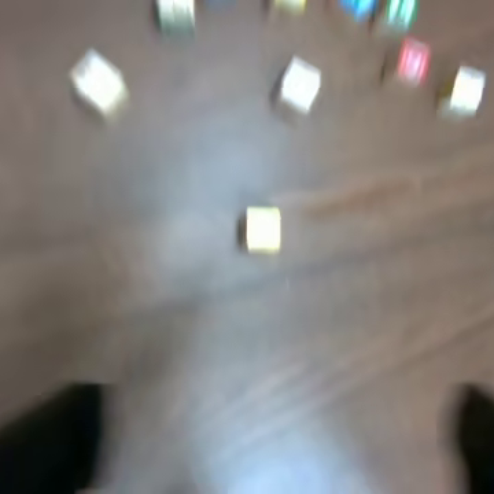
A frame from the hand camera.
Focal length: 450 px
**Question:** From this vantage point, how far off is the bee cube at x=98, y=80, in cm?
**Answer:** 36 centimeters

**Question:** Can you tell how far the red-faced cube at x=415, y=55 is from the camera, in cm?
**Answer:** 43 centimeters

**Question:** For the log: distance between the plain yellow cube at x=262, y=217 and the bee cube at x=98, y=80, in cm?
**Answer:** 18 centimeters

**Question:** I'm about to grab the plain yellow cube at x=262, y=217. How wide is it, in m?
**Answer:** 0.03 meters

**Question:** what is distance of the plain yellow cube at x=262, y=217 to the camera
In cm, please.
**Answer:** 39 centimeters

